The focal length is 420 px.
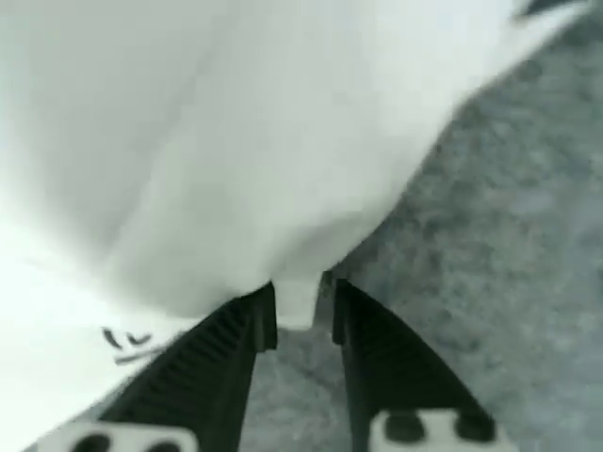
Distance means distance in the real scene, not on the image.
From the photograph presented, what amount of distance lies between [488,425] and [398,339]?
0.033 metres

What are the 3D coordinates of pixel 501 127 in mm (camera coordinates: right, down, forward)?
(50, -25, 106)

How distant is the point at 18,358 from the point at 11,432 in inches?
1.26

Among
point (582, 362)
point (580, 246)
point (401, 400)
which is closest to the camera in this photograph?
point (401, 400)

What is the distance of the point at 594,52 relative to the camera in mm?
99

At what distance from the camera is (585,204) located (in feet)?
0.387

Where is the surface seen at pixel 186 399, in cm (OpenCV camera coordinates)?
(-2.6, 3.9, 9.7)

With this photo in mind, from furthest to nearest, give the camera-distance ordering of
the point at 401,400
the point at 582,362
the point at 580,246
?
the point at 582,362, the point at 580,246, the point at 401,400

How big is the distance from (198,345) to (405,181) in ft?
0.237

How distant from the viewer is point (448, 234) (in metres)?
0.120

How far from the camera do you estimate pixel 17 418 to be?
0.150 meters

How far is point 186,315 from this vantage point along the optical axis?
5.83 inches

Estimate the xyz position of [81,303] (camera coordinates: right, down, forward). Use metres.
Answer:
(-0.073, 0.025, 0.143)

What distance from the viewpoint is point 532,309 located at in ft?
0.444

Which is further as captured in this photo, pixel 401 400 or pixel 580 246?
pixel 580 246

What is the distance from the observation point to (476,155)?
0.359ft

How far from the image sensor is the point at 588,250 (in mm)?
125

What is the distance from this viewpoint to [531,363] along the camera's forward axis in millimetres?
147

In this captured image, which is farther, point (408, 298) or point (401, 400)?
point (408, 298)

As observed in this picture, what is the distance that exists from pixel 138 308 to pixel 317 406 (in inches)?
2.82

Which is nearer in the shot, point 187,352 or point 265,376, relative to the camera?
point 187,352

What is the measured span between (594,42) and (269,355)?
0.122 m
